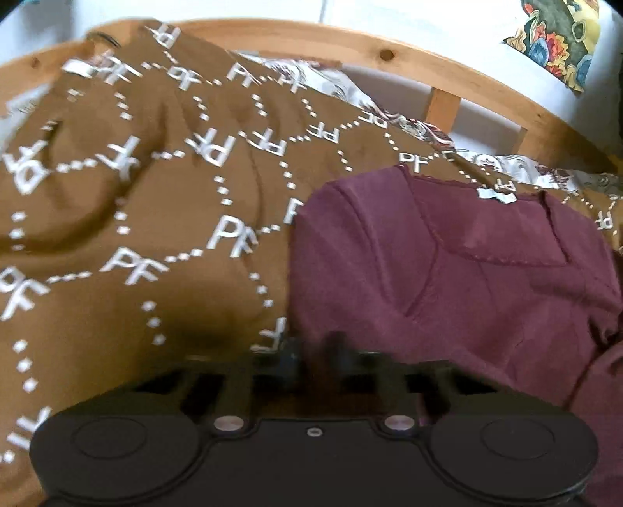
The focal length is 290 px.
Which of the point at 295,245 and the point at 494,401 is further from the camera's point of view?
the point at 295,245

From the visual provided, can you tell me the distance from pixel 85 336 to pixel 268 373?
0.095m

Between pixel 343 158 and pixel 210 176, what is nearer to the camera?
pixel 210 176

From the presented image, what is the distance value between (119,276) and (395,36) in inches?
19.40

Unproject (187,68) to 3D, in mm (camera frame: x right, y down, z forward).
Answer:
(-110, -172, 188)

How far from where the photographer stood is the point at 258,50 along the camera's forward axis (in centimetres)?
32.3

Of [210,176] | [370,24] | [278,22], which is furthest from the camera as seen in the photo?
[370,24]

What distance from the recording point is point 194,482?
0.131ft

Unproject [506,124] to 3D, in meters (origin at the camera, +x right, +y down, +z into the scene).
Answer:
(0.332, -0.251, 0.380)

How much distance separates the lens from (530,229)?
0.827 ft

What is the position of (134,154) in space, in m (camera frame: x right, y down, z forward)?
(-0.110, -0.070, 0.142)

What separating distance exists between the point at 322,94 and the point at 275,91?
0.223 ft

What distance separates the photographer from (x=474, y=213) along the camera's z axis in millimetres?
248

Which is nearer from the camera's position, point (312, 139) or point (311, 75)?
point (312, 139)

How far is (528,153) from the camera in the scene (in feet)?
1.290

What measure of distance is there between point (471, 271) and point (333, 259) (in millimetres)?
124

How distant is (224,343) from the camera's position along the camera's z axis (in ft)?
0.509

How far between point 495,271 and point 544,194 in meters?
0.182

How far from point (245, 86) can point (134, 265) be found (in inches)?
7.50

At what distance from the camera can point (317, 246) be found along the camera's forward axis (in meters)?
0.198

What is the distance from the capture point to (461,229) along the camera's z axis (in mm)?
241

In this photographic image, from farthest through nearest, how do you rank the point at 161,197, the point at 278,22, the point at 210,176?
the point at 278,22
the point at 210,176
the point at 161,197

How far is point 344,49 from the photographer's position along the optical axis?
32.3 centimetres
